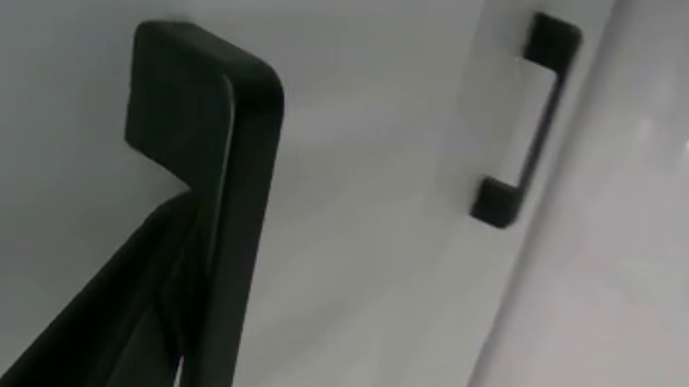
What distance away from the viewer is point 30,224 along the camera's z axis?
129 mm

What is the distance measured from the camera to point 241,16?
153 millimetres

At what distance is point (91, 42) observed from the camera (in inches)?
4.94

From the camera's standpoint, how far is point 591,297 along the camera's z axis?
19.24 inches

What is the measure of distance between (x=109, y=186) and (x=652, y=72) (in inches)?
15.75

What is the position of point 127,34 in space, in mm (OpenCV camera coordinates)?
(-40, -29, 130)

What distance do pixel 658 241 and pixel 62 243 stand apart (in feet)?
1.40

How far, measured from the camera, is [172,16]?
0.451 ft

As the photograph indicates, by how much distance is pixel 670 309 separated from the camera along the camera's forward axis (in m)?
0.45

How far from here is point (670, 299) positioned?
0.45 meters

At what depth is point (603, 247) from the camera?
0.48m

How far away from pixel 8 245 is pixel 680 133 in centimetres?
42.5

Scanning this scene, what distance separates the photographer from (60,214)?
0.434ft

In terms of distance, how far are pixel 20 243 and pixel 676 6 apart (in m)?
0.42

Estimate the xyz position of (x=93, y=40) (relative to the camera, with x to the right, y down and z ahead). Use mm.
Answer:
(-44, -27, 126)

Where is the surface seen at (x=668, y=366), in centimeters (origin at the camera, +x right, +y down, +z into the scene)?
(24.9, 13.2, 46.3)
